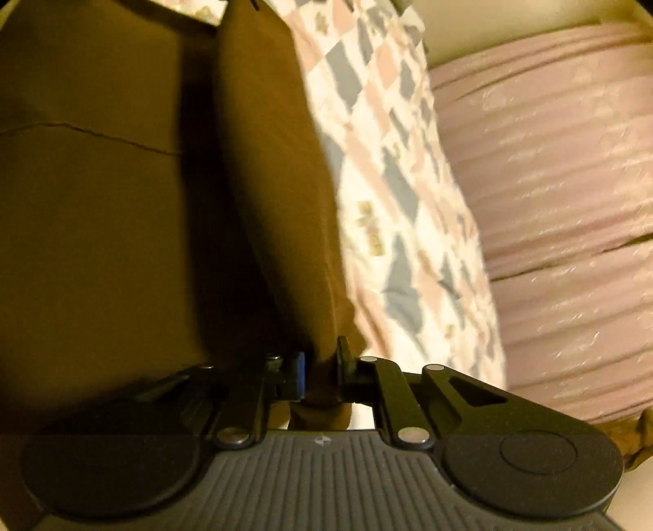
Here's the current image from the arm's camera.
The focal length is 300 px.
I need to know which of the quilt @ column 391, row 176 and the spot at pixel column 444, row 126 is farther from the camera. The spot at pixel column 444, row 126.
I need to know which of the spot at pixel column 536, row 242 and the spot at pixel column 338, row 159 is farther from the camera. The spot at pixel column 536, row 242.
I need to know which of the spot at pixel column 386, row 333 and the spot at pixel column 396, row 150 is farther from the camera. The spot at pixel column 396, row 150.
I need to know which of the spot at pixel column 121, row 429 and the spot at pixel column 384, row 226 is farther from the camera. The spot at pixel column 384, row 226.
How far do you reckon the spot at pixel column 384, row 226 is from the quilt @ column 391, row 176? 181 millimeters.
